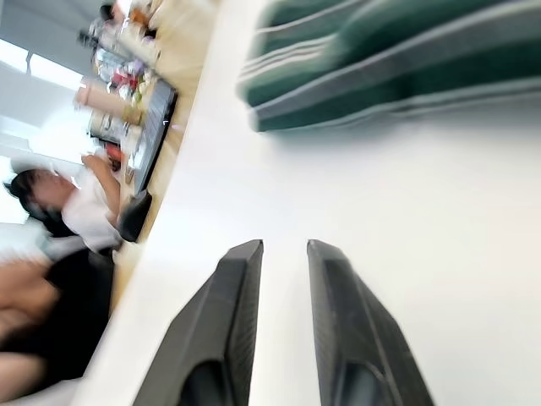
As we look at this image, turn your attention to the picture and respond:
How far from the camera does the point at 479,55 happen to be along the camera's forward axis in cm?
6.8

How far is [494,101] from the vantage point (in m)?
0.074

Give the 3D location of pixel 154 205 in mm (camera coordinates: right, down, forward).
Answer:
(-216, -27, 452)

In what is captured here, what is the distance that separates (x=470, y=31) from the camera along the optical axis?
0.066 meters

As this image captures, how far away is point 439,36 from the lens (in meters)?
0.073

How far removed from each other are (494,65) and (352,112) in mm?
54

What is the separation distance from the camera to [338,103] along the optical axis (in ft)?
0.379

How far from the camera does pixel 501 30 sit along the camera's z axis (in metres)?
0.061

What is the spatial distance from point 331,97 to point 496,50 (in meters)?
0.061

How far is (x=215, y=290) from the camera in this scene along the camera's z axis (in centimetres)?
6.6

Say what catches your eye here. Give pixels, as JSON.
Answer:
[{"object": "shirt", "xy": [380, 68]}]

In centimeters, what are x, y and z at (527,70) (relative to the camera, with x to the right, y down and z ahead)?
(6.3, -3.8, 6.3)

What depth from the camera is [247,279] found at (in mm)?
70

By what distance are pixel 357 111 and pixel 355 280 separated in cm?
7.8

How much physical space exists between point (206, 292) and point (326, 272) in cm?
3.3
